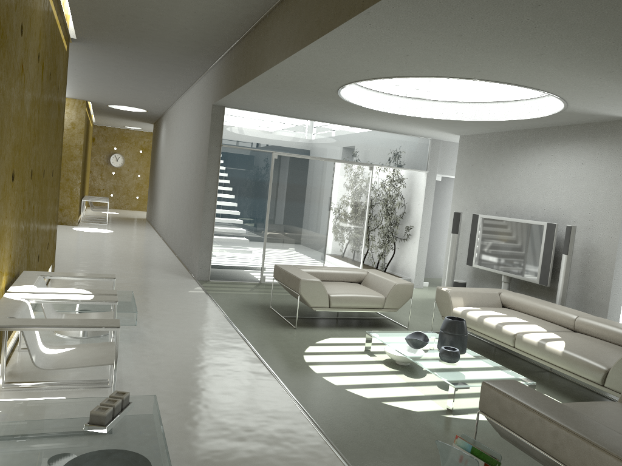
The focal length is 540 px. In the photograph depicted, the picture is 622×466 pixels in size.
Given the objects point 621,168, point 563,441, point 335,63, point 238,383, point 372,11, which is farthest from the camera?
point 621,168

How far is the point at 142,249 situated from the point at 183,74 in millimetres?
3826

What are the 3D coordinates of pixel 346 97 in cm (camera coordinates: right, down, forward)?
(43, -164, 650)

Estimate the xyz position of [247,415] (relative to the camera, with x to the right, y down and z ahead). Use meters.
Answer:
(-0.43, 1.24, 3.64)

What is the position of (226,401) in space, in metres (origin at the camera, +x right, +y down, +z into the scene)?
(-0.60, 1.21, 3.85)

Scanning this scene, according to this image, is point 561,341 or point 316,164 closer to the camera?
point 561,341

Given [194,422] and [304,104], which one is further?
[304,104]

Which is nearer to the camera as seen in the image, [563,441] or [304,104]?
[563,441]

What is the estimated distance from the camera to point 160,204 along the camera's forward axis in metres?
14.6

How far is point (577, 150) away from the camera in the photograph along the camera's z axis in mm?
6558

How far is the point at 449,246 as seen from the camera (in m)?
8.84

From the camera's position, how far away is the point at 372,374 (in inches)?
187

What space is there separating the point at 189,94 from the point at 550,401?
30.6 feet

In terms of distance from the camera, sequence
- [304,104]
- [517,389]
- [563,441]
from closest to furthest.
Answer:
[563,441] → [517,389] → [304,104]

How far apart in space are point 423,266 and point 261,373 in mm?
5850

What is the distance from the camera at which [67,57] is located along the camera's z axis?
7368 mm

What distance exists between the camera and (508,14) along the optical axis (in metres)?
3.16

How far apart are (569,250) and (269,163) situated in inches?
178

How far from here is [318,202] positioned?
29.1 feet

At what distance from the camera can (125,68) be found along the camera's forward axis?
9183mm

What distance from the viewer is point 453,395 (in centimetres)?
409

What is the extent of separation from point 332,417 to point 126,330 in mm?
2541

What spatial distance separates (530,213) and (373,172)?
471 centimetres
